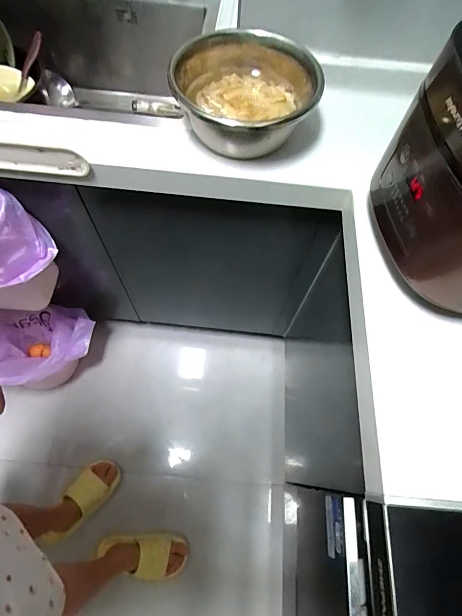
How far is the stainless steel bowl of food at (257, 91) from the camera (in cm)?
51.2
